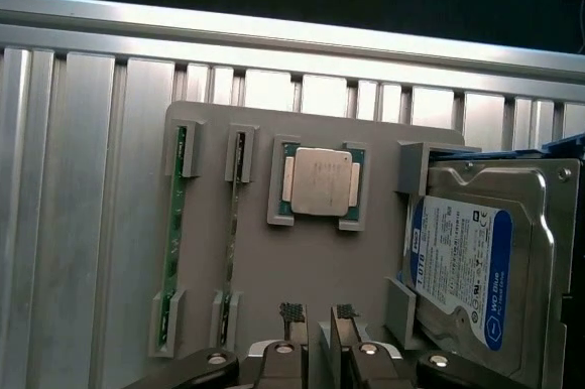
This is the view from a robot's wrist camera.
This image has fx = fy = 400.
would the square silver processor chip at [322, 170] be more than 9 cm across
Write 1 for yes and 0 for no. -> 0
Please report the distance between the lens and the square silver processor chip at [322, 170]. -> ~25.7 cm
